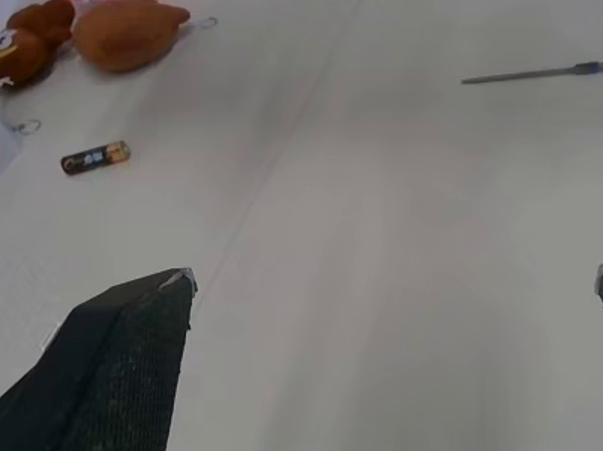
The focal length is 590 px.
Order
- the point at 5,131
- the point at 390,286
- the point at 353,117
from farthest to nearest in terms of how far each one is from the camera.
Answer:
the point at 5,131, the point at 353,117, the point at 390,286

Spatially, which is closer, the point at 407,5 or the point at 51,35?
the point at 407,5

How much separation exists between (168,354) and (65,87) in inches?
20.50

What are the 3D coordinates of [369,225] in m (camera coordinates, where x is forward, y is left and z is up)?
(0.346, -0.040, 0.000)

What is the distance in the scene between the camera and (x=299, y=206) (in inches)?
14.60

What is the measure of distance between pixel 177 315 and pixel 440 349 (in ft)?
0.68

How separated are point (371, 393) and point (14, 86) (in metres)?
0.48

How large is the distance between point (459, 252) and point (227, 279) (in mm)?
132

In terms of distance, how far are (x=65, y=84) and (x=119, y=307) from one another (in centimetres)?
53.4

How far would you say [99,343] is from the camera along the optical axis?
0.237 ft

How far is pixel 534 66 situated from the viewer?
400mm

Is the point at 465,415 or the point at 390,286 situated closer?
the point at 465,415

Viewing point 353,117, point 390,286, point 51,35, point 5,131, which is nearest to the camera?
point 390,286

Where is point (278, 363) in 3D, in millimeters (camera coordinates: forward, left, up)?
(299, 12, -69)

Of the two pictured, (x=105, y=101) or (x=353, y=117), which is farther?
(x=105, y=101)

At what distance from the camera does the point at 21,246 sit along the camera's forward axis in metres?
0.42

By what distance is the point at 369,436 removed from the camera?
0.26 metres

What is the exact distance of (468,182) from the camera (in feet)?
1.14

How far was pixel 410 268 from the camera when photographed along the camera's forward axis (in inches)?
12.51

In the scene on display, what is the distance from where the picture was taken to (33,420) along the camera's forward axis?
62mm

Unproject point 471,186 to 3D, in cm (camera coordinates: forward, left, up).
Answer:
(34.5, -10.0, 2.3)

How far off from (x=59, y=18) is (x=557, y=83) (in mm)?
462

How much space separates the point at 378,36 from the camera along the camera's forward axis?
0.48 metres
